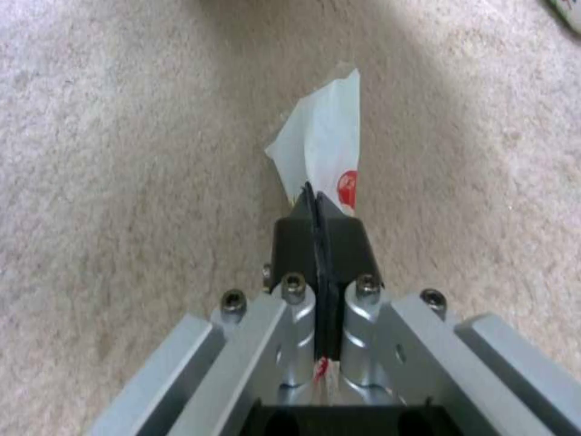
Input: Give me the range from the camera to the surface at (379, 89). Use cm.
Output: approx. 20.6 centimeters
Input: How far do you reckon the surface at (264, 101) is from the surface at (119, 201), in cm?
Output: approx. 9.6 centimeters
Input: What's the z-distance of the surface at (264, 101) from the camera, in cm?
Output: approx. 19.2 centimeters
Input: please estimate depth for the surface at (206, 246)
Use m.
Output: approx. 0.150 meters
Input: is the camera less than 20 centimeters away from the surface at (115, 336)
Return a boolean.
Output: true
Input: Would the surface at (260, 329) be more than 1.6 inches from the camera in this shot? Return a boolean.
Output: true
